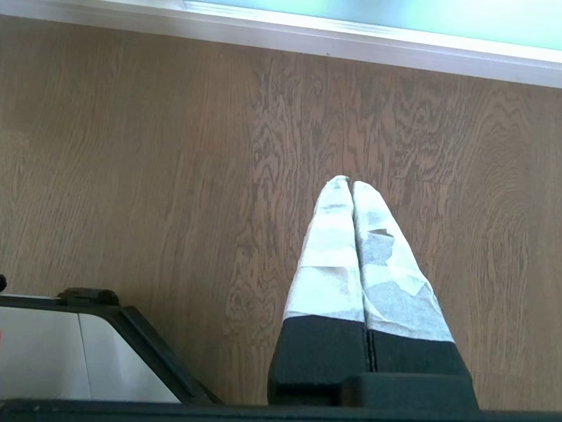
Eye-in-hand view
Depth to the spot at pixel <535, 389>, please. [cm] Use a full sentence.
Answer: The camera is separated from the spot at pixel <535, 389> by 62.1 cm.
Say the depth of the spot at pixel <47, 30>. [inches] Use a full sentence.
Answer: The spot at pixel <47, 30> has a depth from the camera of 30.0 in.
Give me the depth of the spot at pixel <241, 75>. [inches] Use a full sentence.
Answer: The spot at pixel <241, 75> lies at roughly 28.9 in from the camera.
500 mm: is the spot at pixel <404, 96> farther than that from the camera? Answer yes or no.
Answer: Yes
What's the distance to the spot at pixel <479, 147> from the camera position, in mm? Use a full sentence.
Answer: The estimated depth of the spot at pixel <479, 147> from the camera is 688 mm.
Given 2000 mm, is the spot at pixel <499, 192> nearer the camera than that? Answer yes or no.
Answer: Yes
